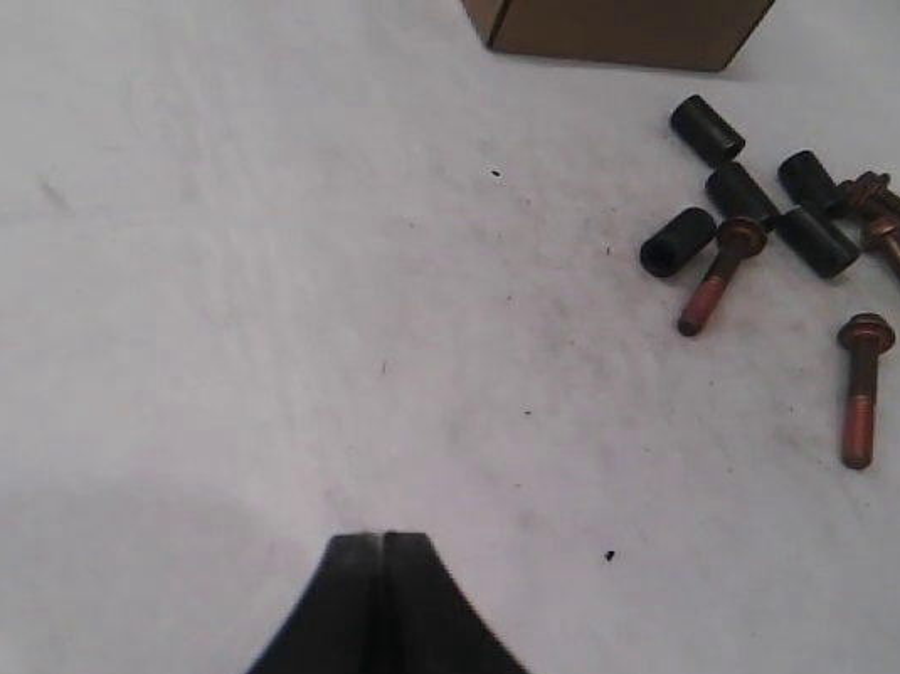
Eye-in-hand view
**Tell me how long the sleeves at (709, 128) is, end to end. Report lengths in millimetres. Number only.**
35

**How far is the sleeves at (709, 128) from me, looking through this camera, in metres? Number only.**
0.391

